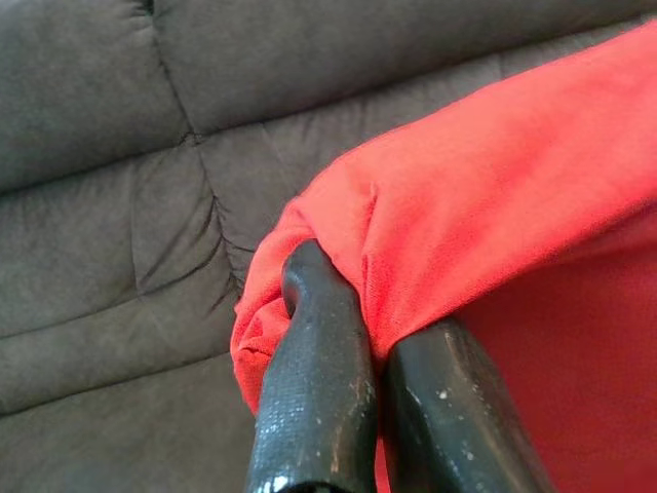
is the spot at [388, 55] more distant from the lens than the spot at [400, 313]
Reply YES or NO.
YES

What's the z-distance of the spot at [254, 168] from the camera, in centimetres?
approximately 56.5 centimeters

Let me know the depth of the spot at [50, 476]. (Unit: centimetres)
approximately 51.6 centimeters

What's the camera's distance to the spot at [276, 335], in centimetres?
approximately 9.2 centimeters

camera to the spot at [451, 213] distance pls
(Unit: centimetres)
approximately 7.3 centimeters

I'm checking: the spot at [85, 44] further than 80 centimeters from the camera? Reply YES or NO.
NO

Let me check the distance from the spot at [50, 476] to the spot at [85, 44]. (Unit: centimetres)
approximately 52.9 centimeters

